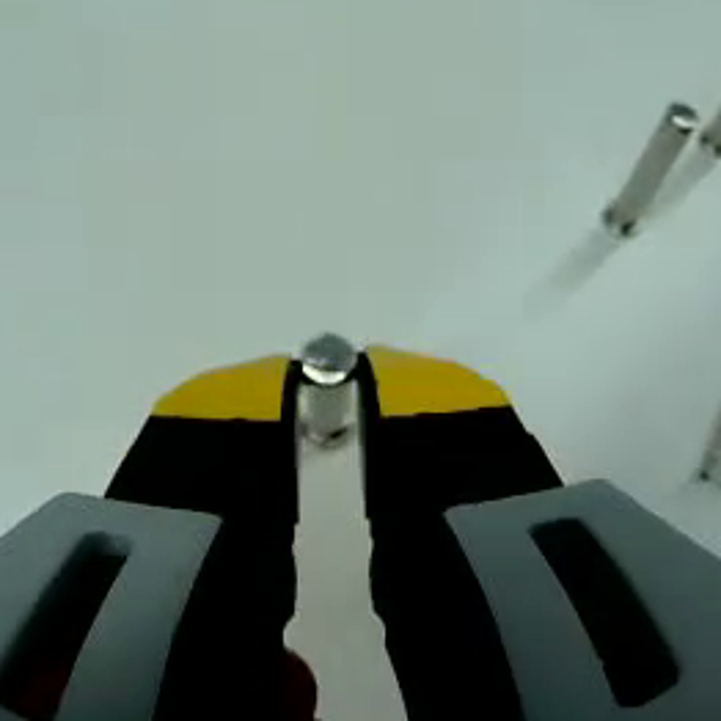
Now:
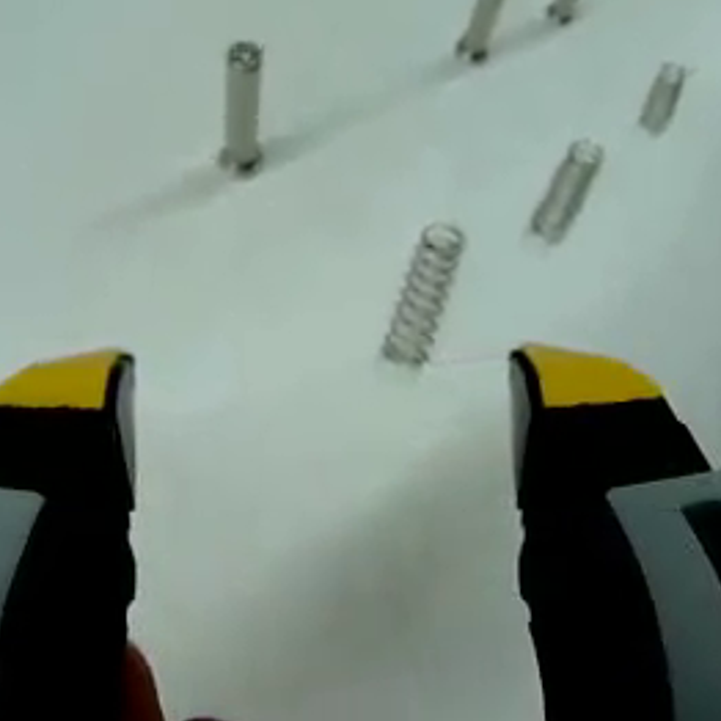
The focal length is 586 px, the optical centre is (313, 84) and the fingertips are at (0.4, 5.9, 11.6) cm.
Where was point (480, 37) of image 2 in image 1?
[636, 204]
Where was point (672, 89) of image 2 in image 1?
out of view
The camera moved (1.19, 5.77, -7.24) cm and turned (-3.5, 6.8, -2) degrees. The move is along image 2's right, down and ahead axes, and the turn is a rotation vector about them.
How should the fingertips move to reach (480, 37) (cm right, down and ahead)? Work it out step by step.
In image 1: (636, 204)
Lens distortion: too large to triangulate
Depth ~ 27.3 cm
Right of the camera ~ 8.0 cm
Down from the camera ~ -2.3 cm
From the fingertips = (right, down, depth) - fingertips = (8.0, -2.3, 27.3) - (0.4, 5.9, 11.6) = (7.6, -8.2, 15.7) cm
Would closing now pinch that exact spot? no
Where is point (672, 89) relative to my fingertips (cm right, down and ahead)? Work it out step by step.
In image 1: out of view, so can't triangulate
Depth ~ 27.1 cm
Right of the camera ~ 19.2 cm
Down from the camera ~ 0.3 cm
From the fingertips = (right, down, depth) - fingertips = (19.2, 0.3, 27.1) - (0.4, 5.9, 11.6) = (18.8, -5.6, 15.5) cm
Would closing now pinch that exact spot? no
